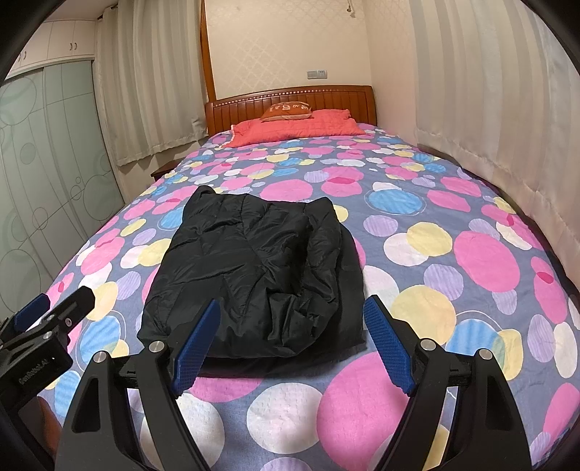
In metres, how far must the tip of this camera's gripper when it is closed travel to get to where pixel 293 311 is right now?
0.063

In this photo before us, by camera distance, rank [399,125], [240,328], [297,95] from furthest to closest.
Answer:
[297,95] > [399,125] > [240,328]

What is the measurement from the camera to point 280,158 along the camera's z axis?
932mm

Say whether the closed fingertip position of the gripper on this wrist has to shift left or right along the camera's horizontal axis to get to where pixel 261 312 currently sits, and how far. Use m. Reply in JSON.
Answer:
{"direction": "left", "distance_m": 0.029}

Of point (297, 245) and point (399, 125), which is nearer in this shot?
point (297, 245)

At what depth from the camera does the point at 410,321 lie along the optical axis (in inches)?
10.25

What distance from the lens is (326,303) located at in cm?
21.7

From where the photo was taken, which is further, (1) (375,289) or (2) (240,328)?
(1) (375,289)

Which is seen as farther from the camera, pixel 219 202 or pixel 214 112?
pixel 214 112

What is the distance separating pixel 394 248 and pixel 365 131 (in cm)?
128.5

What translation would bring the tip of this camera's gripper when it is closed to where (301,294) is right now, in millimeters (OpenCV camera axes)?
(7, 17, 96)

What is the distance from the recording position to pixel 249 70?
1440 millimetres

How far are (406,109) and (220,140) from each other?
1.354 metres

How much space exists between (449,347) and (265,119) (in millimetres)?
1569

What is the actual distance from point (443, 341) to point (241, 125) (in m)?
1.798

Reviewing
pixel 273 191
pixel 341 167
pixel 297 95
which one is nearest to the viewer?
pixel 273 191

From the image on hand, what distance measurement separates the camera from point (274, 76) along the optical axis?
1.487 metres

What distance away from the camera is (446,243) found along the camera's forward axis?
0.363m

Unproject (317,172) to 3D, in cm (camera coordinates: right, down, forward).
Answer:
(8.0, -23.7, 72.1)

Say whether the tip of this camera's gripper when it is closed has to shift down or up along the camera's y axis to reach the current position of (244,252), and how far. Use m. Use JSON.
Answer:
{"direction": "up", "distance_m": 0.026}

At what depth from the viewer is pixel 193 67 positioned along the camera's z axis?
129.1 centimetres

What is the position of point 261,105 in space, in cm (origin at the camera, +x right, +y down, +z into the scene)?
(-26.2, -114.5, 159.2)

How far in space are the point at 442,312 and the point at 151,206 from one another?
0.890 meters

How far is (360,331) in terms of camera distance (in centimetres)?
23.9

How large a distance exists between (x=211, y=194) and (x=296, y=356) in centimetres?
30.7

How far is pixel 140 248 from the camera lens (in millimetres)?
463

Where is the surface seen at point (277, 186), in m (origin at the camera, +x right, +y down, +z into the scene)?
(-0.049, -0.175, 0.673)
